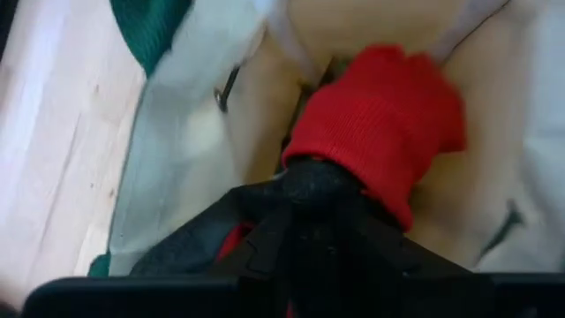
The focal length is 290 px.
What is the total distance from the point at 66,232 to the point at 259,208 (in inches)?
10.26

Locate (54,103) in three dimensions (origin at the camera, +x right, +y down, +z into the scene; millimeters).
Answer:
(-222, -56, 272)

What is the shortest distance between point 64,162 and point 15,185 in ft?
0.203

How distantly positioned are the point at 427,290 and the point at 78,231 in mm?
307

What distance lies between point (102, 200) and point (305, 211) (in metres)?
0.238

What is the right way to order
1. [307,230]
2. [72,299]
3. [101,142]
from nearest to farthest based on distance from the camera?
[72,299]
[307,230]
[101,142]

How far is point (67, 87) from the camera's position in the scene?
26.9cm

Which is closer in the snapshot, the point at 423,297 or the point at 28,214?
the point at 423,297

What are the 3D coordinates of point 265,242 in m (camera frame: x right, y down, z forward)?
(-0.005, 0.020, 0.072)

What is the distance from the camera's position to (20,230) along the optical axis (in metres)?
0.276

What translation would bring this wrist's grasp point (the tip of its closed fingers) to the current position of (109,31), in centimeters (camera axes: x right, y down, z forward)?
(-17.2, -13.9, 15.1)

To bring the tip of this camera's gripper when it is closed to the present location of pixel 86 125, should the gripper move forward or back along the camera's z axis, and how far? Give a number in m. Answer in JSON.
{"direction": "forward", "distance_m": 0.154}

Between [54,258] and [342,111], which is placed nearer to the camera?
[342,111]

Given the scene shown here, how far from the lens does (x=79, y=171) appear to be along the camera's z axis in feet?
0.866

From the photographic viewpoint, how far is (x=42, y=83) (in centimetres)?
27.5

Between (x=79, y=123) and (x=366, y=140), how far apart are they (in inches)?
10.81

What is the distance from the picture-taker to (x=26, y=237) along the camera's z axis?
27.5 cm

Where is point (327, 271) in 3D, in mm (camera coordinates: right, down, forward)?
(13, 34, 88)

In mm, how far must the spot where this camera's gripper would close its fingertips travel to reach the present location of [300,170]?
19

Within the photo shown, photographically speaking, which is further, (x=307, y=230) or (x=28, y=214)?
(x=28, y=214)

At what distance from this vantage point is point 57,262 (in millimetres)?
266

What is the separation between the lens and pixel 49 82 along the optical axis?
274mm

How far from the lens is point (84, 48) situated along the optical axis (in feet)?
0.872

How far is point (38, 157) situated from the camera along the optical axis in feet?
0.900

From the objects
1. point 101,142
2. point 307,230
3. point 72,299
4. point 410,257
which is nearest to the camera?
point 72,299

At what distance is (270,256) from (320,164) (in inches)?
1.72

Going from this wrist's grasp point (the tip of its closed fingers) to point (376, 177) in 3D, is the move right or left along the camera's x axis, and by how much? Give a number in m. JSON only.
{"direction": "right", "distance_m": 0.022}
